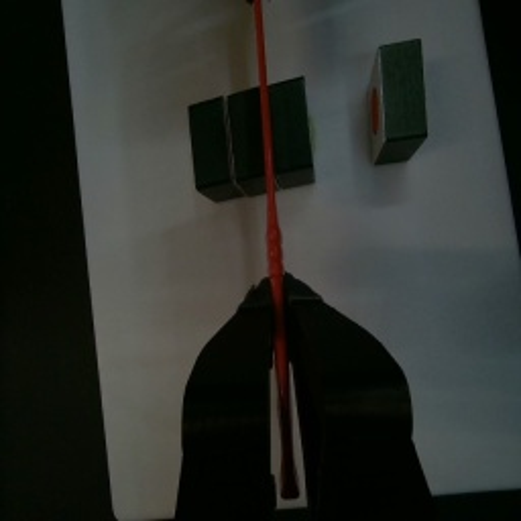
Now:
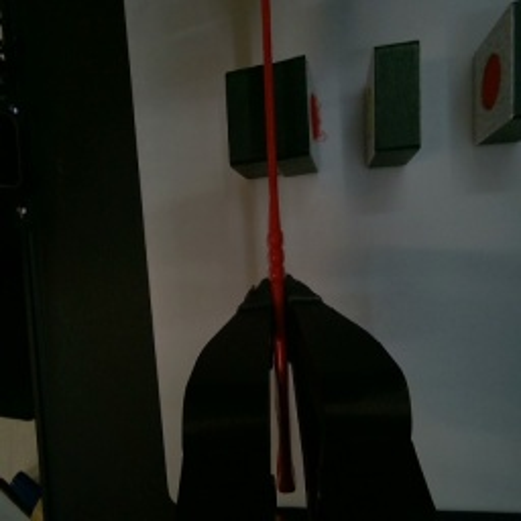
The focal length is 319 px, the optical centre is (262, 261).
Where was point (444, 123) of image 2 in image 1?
[347, 146]
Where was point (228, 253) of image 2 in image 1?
[163, 274]
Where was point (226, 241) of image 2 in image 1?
[161, 263]
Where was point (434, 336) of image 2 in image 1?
hidden
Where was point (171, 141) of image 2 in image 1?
[109, 174]
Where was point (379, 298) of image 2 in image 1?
hidden
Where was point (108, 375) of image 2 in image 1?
[53, 400]
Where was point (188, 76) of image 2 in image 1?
[123, 115]
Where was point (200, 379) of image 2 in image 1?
on the gripper
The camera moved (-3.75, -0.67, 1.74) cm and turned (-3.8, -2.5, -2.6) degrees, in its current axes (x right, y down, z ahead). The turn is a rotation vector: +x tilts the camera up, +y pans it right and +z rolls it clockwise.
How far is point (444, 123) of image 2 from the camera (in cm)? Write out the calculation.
Match in image 1: (347, 146)
Lens distortion: small, but non-square pixels can throw off triangulation
Depth ≈ 17.7 cm
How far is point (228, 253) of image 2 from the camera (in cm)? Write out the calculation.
Match in image 1: (163, 274)
Lens distortion: small
With the camera's turn undone = (163, 274) rotated by (3.8, 2.5, 2.6) degrees = (178, 249)
Shift in x = 178 - 228 = -50 px
Pixels from centre = 178 - 262 = -84 px
Depth = (focal length * move right - pixels from centre * move ahead) / shift = (319 * (-3.75) - (-84) * 1.74) / (-50) = (-1196.25 - (-146.16)) / (-50) = -1050.09 / (-50) = 21.0 cm
